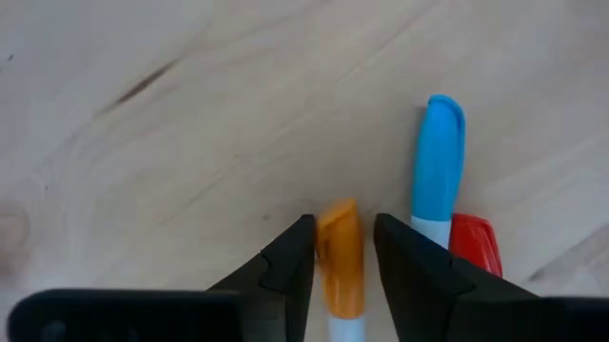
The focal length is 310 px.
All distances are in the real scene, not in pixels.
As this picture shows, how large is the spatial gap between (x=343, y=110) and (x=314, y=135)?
0.039 ft

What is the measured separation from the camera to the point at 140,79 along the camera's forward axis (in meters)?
0.102

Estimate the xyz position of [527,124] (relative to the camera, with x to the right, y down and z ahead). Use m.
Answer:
(0.066, -0.015, 0.092)

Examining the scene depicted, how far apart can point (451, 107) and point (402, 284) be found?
51 mm

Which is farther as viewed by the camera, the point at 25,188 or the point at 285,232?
the point at 25,188

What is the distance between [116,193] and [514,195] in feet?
0.432

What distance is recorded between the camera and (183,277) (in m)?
0.108

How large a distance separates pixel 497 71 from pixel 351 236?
6.6 centimetres

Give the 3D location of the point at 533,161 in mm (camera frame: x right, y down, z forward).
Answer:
(68, -4, 93)

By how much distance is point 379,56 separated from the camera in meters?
0.094

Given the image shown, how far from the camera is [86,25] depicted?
0.334 ft

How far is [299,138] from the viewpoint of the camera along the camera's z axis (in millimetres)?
99

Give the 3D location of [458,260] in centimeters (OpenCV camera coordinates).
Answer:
(3.4, 2.0, 6.9)

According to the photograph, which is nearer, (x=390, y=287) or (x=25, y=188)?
(x=390, y=287)

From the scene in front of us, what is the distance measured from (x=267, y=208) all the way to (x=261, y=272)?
0.127 ft

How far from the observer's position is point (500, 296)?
5.5cm

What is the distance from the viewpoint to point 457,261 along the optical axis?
0.226 ft

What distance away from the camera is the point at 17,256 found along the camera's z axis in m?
0.115

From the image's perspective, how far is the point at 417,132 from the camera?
0.312 ft

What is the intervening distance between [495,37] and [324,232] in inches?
3.04
